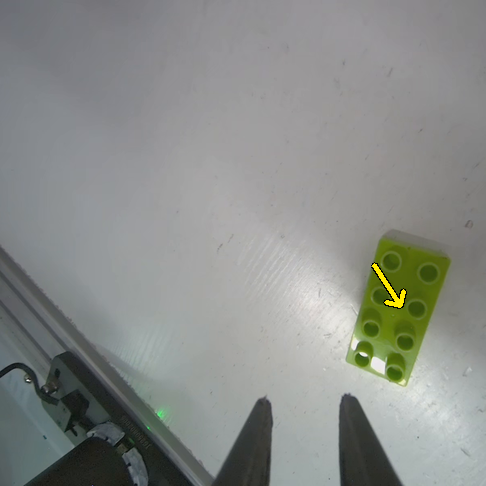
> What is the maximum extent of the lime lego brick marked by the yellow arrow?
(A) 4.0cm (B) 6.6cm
B
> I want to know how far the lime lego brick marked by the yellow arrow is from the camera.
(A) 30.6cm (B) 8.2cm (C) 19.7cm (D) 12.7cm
D
